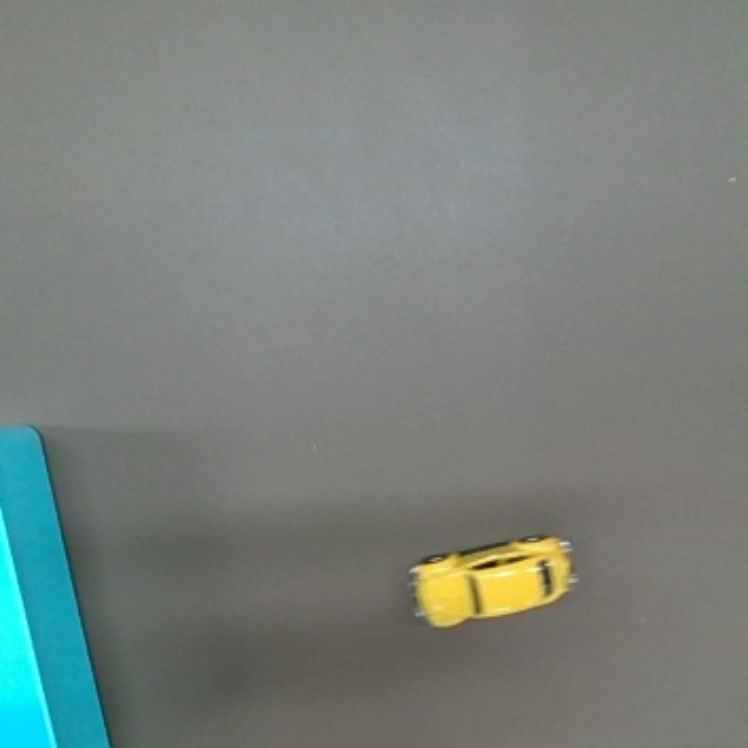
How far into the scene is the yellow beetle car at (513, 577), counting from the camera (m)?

0.510 m or so.

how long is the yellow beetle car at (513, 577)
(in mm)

103 mm or so.

